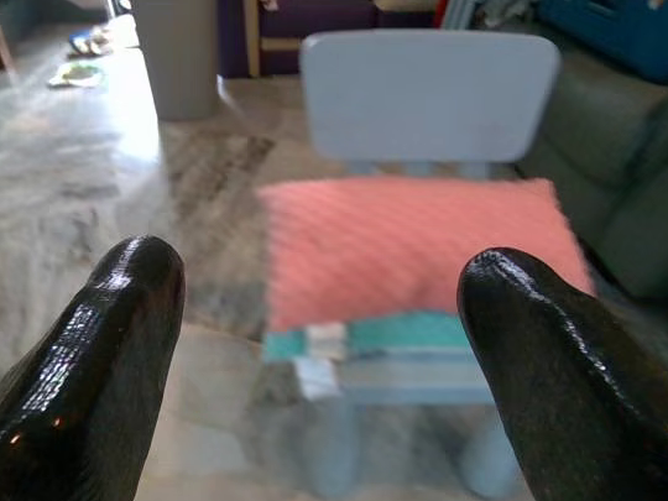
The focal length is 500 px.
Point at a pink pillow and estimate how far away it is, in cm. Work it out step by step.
Position in the image: (363, 245)
Opposite edges: (270, 258), (566, 227)
Apparent span = √((566 - 270)² + (258 - 227)²) = 298 px
Real span ≈ 39.8 cm
Distance = focal length · real span / apparent span = 500 · 39.8 / 298 = 66.8 cm
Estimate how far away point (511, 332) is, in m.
0.085
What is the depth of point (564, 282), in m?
0.082
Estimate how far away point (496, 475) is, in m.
0.795
